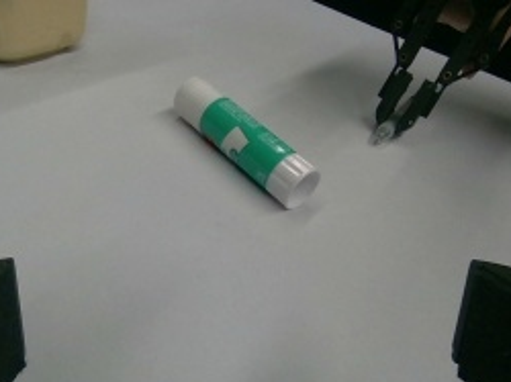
the glue stick grasp width (metres):
0.022
d(the beige cup at [13, 29], the glue stick at [287, 176]) (metres):
0.181
which nearer the beige cup or the glue stick:
glue stick
